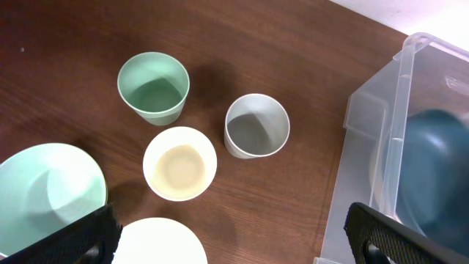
Are both of these false from the camera's view: 'the pale green cup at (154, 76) is right of the gripper' and 'the gripper is left of the pale green cup'?
yes
Counting everything to the gripper's left as seen by the camera, is the pale green cup one of the things counted?
yes
